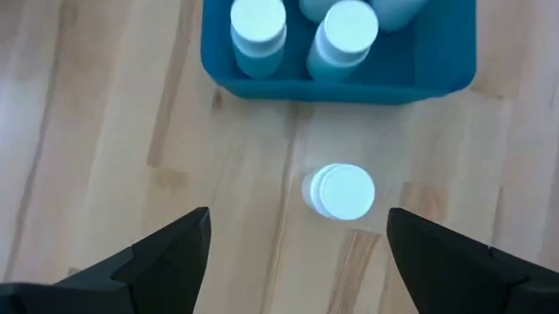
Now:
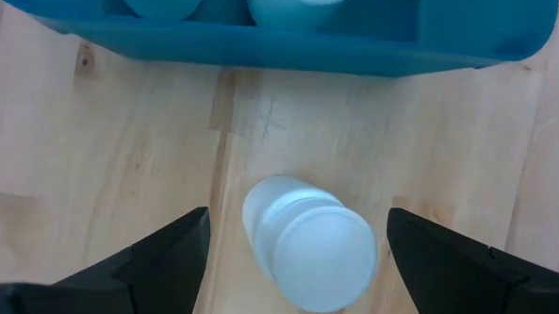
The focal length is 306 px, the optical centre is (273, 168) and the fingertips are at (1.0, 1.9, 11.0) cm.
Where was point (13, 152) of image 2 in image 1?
[180, 148]
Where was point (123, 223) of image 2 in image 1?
[233, 191]
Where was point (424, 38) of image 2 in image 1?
[417, 79]
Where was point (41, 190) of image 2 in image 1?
[191, 169]
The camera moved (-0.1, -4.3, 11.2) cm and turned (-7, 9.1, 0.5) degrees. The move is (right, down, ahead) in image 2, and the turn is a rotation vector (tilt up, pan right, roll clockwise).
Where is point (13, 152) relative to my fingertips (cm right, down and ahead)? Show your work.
Match in image 1: (180, 148)
Lens distortion: small
With the camera's turn undone = (180, 148) rotated by (7, -9.1, -0.5) degrees = (121, 108)
Disparity in x = 121 - 13 = 108 px
Pixels from centre = 121 - 273 = -152 px
Depth = (focal length * move right - pixels from centre * move ahead) / disparity = (306 * (-0.1) - (-152) * 11.2) / 108 = (-30.6 - (-1702.4)) / 108 = 1671.8 / 108 = 15.5 cm
Right of the camera = (x - centre x) * depth / focal length = (13 - 273) * 15.5 / 306 = -13.2 cm
Down from the camera = (y - centre y) * depth / focal length = (152 - 168) * 15.5 / 306 = -0.8 cm
Offset = (right, down, depth) - fingertips = (-13.2, -0.8, 15.5) - (1.0, 1.9, 11.0) = (-14.2, -2.7, 4.5) cm
Would closing now pinch that exact spot? no
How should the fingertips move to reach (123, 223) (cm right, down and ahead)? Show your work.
Match in image 1: (233, 191)
Lens distortion: small
With the camera's turn undone = (233, 191) rotated by (7, -9.1, -0.5) degrees = (182, 154)
Disparity in y = 154 - 223 = -69 px
Pixels from centre = 154 - 168 = -14 px
Depth = (focal length * move down - pixels from centre * move ahead) / disparity = (306 * (-4.3) - (-14) * 11.2) / (-69) = (-1315.8 - (-156.8)) / (-69) = -1159 / (-69) = 16.8 cm
Right of the camera = (x - centre x) * depth / focal length = (123 - 273) * 16.8 / 306 = -8.2 cm
Down from the camera = (y - centre y) * depth / focal length = (223 - 168) * 16.8 / 306 = 3.0 cm
Offset = (right, down, depth) - fingertips = (-8.2, 3.0, 16.8) - (1.0, 1.9, 11.0) = (-9.2, 1.1, 5.8) cm
Would closing now pinch that exact spot? no
